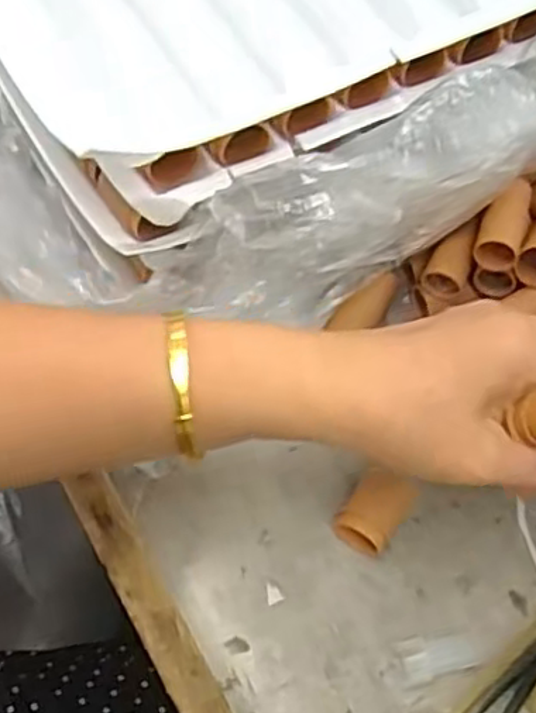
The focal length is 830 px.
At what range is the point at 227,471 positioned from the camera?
15.75 inches

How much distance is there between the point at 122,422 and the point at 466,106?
0.183 metres

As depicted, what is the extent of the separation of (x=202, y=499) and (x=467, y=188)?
7.29 inches

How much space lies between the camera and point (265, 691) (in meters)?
0.349

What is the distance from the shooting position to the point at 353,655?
35.5 cm

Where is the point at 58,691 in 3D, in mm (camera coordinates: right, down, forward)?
(-112, 180, 441)

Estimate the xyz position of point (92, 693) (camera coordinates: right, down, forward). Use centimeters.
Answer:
(-9.5, 18.3, 44.4)

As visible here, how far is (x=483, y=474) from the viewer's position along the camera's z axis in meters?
0.296

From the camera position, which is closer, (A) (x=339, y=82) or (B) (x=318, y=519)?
(A) (x=339, y=82)

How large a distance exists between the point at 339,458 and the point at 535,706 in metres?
0.142

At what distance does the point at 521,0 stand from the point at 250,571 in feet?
0.917

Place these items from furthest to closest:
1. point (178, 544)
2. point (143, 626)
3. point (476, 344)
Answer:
1. point (178, 544)
2. point (143, 626)
3. point (476, 344)

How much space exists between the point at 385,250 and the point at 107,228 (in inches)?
4.95

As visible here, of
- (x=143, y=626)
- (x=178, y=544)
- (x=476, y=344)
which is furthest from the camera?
(x=178, y=544)

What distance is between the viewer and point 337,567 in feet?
1.245

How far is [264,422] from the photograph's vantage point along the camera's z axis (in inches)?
11.88

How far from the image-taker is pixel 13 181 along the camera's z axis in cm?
41.2

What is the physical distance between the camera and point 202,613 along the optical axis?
366mm

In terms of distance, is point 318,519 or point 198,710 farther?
point 318,519

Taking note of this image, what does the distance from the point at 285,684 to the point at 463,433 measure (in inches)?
5.63

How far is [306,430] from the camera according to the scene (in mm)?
300

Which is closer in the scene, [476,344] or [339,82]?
[476,344]

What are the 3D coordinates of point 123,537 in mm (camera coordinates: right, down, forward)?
(-63, 79, 361)
